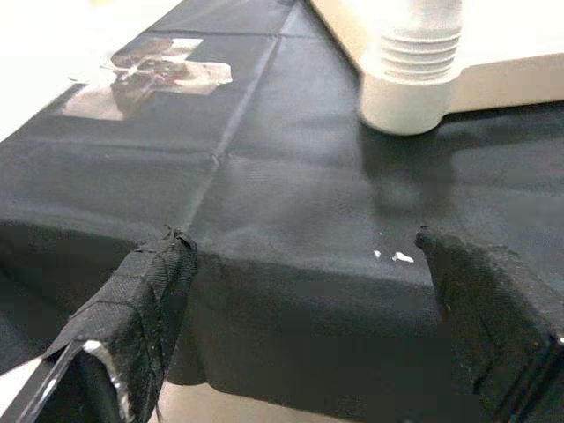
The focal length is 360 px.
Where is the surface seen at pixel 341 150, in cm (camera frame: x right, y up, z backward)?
(4.0, 4.3, -24.2)

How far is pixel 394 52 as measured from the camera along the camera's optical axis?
0.215 m

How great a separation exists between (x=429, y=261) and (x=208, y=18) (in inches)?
17.18

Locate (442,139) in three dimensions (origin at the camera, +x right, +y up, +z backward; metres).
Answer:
(0.112, 0.052, -0.248)

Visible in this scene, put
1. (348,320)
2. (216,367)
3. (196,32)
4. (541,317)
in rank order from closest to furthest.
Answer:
(541,317) < (348,320) < (216,367) < (196,32)

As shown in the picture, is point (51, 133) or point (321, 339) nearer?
point (321, 339)

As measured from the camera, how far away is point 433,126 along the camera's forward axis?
249mm

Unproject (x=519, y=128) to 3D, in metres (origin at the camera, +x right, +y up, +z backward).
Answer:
(0.172, 0.062, -0.257)

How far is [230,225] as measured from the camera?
19.7 centimetres

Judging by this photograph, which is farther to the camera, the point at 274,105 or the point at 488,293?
the point at 274,105

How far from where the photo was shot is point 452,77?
0.222 meters

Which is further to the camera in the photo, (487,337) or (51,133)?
(51,133)

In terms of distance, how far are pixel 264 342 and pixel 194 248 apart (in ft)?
0.392

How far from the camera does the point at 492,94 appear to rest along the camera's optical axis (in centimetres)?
24.8

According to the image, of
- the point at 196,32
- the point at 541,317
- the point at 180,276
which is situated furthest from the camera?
the point at 196,32

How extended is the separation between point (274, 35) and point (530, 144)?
27.4 cm

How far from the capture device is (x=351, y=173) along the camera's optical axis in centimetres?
22.5

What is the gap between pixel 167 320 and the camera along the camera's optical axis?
7.8 centimetres

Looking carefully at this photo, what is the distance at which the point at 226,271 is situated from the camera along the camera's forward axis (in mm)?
184

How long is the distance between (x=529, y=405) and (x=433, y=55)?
199mm

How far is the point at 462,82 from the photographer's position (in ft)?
0.781

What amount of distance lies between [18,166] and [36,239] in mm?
62
